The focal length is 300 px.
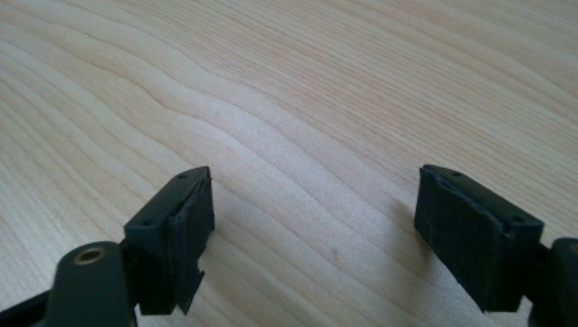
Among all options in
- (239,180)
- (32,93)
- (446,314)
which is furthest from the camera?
(32,93)

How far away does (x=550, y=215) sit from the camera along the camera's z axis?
0.349 ft

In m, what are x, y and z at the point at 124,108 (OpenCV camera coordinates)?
(-0.073, -0.024, 0.131)

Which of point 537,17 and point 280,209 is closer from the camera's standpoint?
point 280,209

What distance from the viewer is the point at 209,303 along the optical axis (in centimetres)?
9.3

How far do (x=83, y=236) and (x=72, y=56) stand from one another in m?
0.10

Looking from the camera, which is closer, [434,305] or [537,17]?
[434,305]

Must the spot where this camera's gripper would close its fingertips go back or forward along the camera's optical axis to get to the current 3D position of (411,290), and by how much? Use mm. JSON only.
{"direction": "back", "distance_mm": 18}

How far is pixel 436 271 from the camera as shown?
0.319 ft

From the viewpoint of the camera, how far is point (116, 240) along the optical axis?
103mm

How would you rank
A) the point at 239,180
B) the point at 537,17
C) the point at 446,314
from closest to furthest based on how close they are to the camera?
the point at 446,314 → the point at 239,180 → the point at 537,17

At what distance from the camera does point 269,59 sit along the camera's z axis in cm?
14.6

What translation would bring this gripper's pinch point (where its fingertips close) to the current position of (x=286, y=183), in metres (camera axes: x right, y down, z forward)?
(-0.009, 0.001, 0.001)

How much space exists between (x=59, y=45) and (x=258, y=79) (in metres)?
0.11

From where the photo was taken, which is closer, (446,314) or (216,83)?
(446,314)

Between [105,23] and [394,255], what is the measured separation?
7.18 inches

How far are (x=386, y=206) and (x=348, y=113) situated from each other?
0.04 metres

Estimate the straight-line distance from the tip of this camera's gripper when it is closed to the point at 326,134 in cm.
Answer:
2.3

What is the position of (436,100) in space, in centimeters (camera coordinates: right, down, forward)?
(6.7, -2.8, 13.3)

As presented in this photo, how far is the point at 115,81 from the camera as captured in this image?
0.14 m

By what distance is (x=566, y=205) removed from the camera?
10.8 centimetres

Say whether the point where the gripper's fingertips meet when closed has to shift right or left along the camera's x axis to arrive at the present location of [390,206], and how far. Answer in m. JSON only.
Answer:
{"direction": "right", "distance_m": 0.029}

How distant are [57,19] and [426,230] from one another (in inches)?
8.22

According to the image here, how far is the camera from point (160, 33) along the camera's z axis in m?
0.16

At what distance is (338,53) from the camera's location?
0.485 ft

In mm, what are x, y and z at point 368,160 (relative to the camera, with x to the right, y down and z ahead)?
(32, -1, 118)

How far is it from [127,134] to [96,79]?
3.9 centimetres
